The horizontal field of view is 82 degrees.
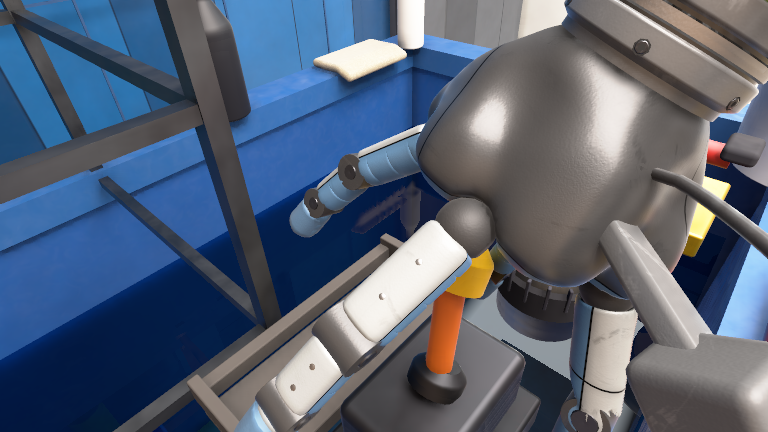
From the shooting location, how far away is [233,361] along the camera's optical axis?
0.43m

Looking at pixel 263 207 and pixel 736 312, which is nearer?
pixel 736 312

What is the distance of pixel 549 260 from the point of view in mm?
121

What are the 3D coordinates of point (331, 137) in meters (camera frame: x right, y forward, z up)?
(-0.137, 1.167, 0.206)

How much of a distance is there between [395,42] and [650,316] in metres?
1.29

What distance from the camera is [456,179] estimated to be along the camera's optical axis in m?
0.14

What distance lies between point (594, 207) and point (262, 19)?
5.454 feet

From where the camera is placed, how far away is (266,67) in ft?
5.38

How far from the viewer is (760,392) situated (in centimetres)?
7.1

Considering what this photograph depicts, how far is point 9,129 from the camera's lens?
1148 mm

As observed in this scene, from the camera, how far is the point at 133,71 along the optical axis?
0.40 metres

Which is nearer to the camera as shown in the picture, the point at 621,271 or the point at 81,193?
the point at 621,271

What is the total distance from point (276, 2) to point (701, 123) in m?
1.68

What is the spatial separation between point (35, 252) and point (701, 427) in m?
0.93

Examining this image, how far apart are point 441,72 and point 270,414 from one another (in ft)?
3.92

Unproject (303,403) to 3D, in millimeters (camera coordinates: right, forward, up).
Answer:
(-25, 139, -58)

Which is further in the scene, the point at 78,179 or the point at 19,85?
the point at 19,85

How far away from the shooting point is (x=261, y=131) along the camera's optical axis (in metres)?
0.98

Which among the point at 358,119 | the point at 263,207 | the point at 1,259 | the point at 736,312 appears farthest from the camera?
the point at 358,119

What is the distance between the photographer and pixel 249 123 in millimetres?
951

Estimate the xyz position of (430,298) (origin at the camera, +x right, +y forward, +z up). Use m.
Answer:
(0.014, 0.135, -0.025)

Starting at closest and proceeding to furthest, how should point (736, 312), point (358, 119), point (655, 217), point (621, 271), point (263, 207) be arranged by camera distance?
1. point (621, 271)
2. point (655, 217)
3. point (736, 312)
4. point (263, 207)
5. point (358, 119)

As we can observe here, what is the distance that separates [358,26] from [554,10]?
1361 mm
